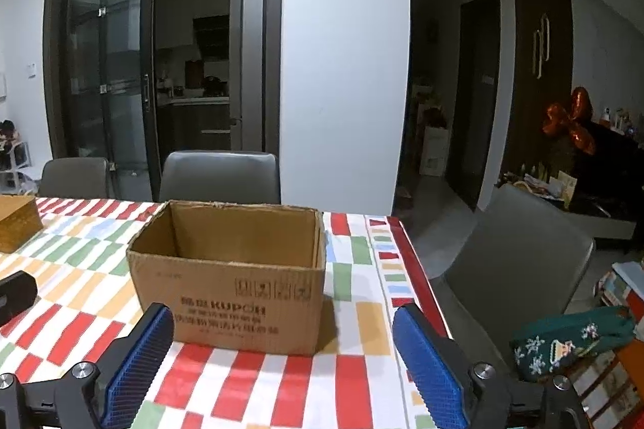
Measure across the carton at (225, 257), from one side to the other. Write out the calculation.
Physical span: about 20.3 cm
Edge pixels: (220, 347), (229, 204)
Apparent span = sqrt((229 - 220)^2 + (347 - 204)^2) = 143 px
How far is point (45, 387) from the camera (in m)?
0.061
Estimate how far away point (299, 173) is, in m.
1.541
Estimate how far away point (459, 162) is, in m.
2.962
